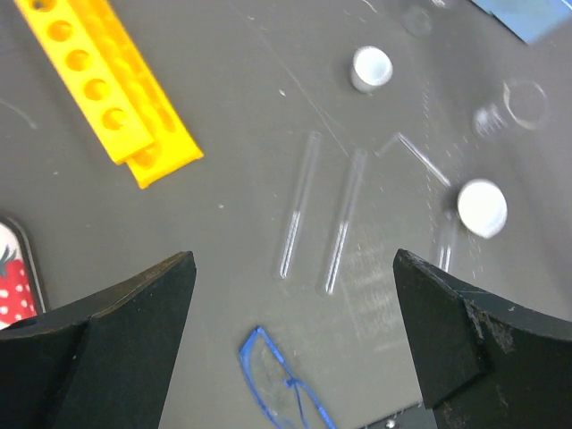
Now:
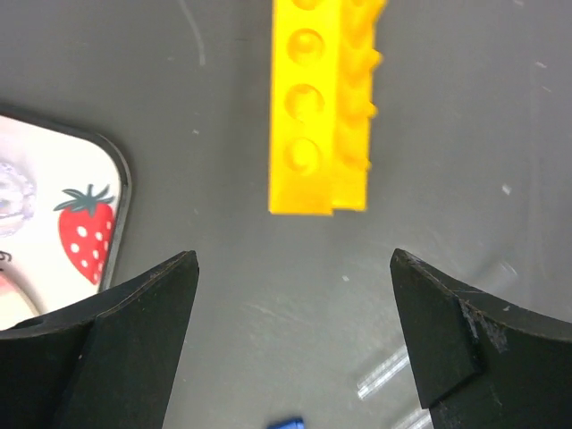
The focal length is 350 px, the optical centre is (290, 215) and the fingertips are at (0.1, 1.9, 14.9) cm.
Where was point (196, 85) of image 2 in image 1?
[38, 143]
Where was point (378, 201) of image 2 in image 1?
[209, 145]
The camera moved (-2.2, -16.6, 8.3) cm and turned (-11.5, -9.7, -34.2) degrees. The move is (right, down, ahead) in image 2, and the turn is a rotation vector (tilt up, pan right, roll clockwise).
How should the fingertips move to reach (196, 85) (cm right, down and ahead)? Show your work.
In image 1: (38, 143)
Lens distortion: small
Without the rotation = (38, 143) rotated by (11.5, 9.7, 34.2) degrees = (198, -38)
Shift in y = -38 - 85 = -123 px
Pixels from centre = -38 - 215 = -253 px
Depth = (focal length * move down - pixels from centre * move ahead) / shift = (350 * (-16.6) - (-253) * 8.3) / (-123) = (-5810 - (-2099.9)) / (-123) = -3710.1 / (-123) = 30.2 cm
Right of the camera = (x - centre x) * depth / focal length = (196 - 290) * 30.2 / 350 = -8.1 cm
Down from the camera = (y - centre y) * depth / focal length = (85 - 215) * 30.2 / 350 = -11.2 cm
Offset = (right, down, depth) - fingertips = (-8.1, -11.2, 30.2) - (0.1, 1.9, 14.9) = (-8.2, -13.1, 15.3) cm
If I closed now, would that point be between the fingertips? no
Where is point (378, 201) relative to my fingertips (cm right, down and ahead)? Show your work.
In image 1: (209, 145)
Lens distortion: small
Without the rotation = (209, 145) rotated by (11.5, 9.7, 34.2) degrees = (340, 55)
Shift in y = 55 - 201 = -146 px
Pixels from centre = 55 - 215 = -160 px
Depth = (focal length * move down - pixels from centre * move ahead) / shift = (350 * (-16.6) - (-160) * 8.3) / (-146) = (-5810 - (-1328)) / (-146) = -4482 / (-146) = 30.7 cm
Right of the camera = (x - centre x) * depth / focal length = (378 - 290) * 30.7 / 350 = 7.7 cm
Down from the camera = (y - centre y) * depth / focal length = (201 - 215) * 30.7 / 350 = -1.2 cm
Offset = (right, down, depth) - fingertips = (7.7, -1.2, 30.7) - (0.1, 1.9, 14.9) = (7.6, -3.1, 15.8) cm
If I closed now, would that point be between the fingertips? no
